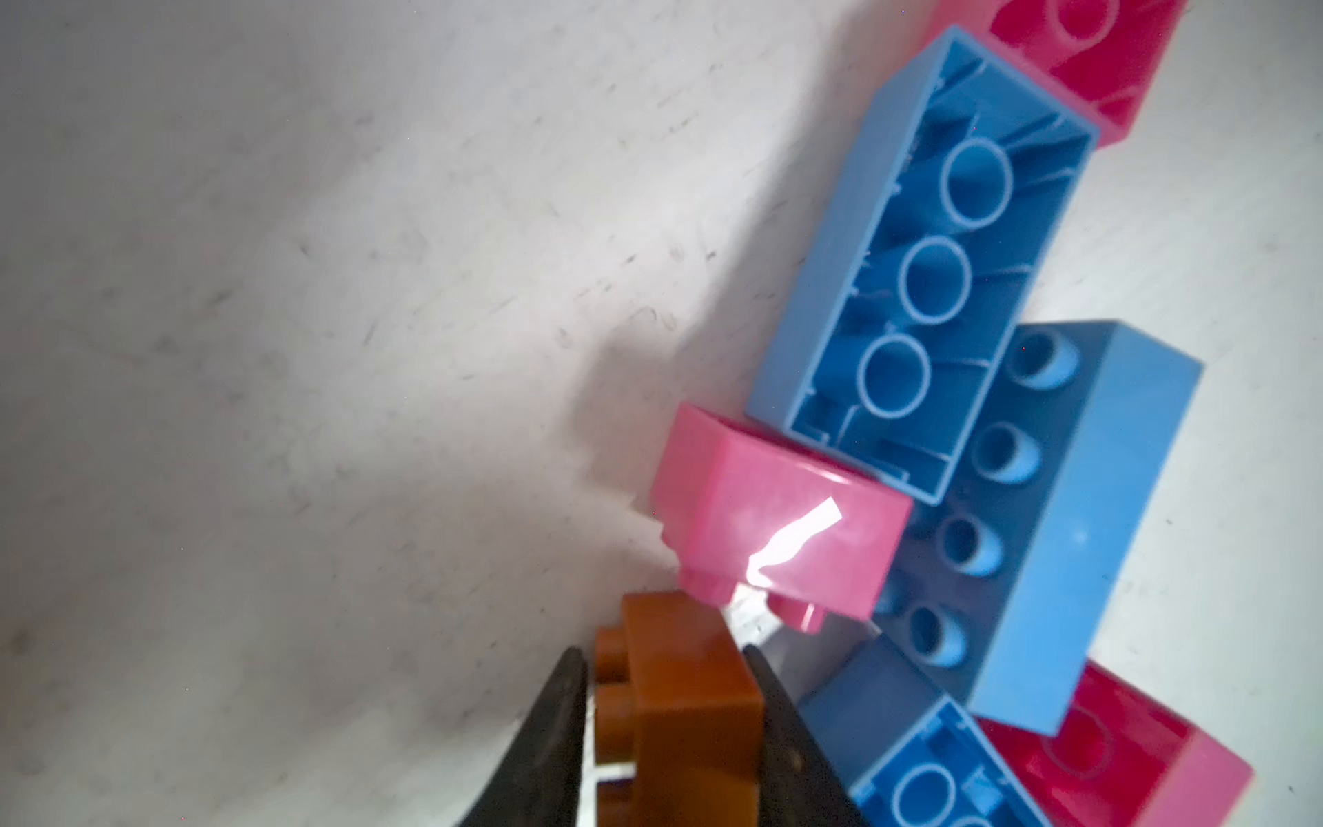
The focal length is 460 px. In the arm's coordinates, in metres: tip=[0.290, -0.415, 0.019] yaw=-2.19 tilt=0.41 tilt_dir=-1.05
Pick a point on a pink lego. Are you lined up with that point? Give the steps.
Pink lego: pixel (780, 531)
Going straight down, the gripper lands at: (658, 666)
Offset right in the image ~ 0.013 m
Offset up in the image ~ 0.036 m
Image right, in the arm's axes = (cos(yaw), sin(yaw)) = (cos(-2.19), sin(-2.19)) = (-0.580, -0.814)
Image up, in the arm's axes = (-sin(yaw), cos(yaw)) = (0.814, -0.580)
Move = offset right * image right + offset up * image up = 0.013 * (-0.580, -0.814) + 0.036 * (0.814, -0.580) = (0.022, -0.031) m
Target = tip + move = (0.290, -0.415) + (0.022, -0.031) = (0.312, -0.446) m
Length of the move = sqrt(0.022**2 + (-0.031)**2) = 0.038 m
Lined up (within 0.02 m)? 0.038 >= 0.02, so no
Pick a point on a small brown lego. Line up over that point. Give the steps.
Small brown lego: pixel (686, 722)
Going straight down, the gripper lands at: (658, 666)
Offset right in the image ~ 0.000 m
Offset up in the image ~ 0.011 m, ignoring height (the point only appears below the landing spot because of the viewpoint)
Image right, in the arm's axes = (cos(yaw), sin(yaw)) = (cos(-2.19), sin(-2.19)) = (-0.580, -0.814)
Image up, in the arm's axes = (-sin(yaw), cos(yaw)) = (0.814, -0.580)
Move = offset right * image right + offset up * image up = 0.000 * (-0.580, -0.814) + 0.011 * (0.814, -0.580) = (0.009, -0.006) m
Target = tip + move = (0.290, -0.415) + (0.009, -0.006) = (0.299, -0.421) m
Length of the move = sqrt(0.009**2 + (-0.006)**2) = 0.011 m
Already lined up (within 0.02 m)? 0.011 < 0.02, so yes
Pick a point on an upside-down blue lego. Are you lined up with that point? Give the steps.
Upside-down blue lego: pixel (924, 272)
Going straight down, the gripper lands at: (658, 666)
Offset right in the image ~ 0.045 m
Offset up in the image ~ 0.073 m
Image right, in the arm's axes = (cos(yaw), sin(yaw)) = (cos(-2.19), sin(-2.19)) = (-0.580, -0.814)
Image up, in the arm's axes = (-sin(yaw), cos(yaw)) = (0.814, -0.580)
Move = offset right * image right + offset up * image up = 0.045 * (-0.580, -0.814) + 0.073 * (0.814, -0.580) = (0.033, -0.079) m
Target = tip + move = (0.290, -0.415) + (0.033, -0.079) = (0.323, -0.494) m
Length of the move = sqrt(0.033**2 + (-0.079)**2) = 0.086 m
Lined up (within 0.02 m)? 0.086 >= 0.02, so no
